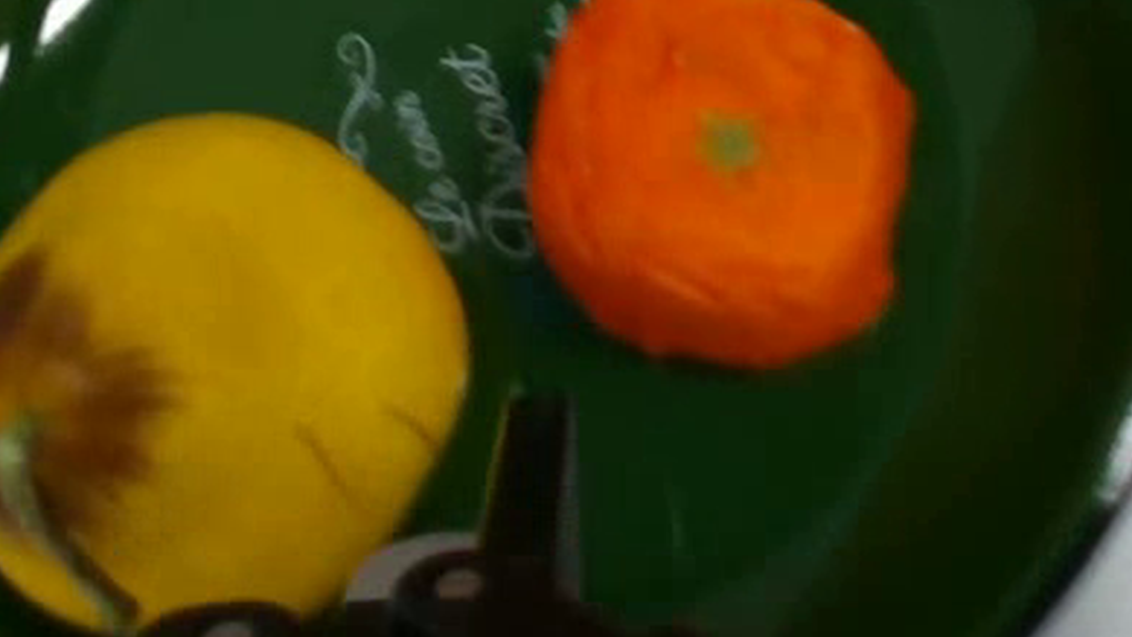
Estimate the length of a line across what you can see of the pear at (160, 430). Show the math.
Actual size ≈ 7.4 cm
Edge pixels: (26, 599), (366, 174)
Size in pixels = √((366 - 26)² + (599 - 174)²) = 544 px
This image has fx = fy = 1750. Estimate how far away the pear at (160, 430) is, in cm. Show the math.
Distance = focal length × actual size / size in pixels = 1750 × 7.4 / 544 = 23.8 cm
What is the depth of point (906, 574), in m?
0.277
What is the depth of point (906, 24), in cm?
29.8
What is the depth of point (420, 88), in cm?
30.1
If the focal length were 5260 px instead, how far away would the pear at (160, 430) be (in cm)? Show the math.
Distance = focal length × actual size / size in pixels = 5260 × 7.4 / 544 = 71.6 cm
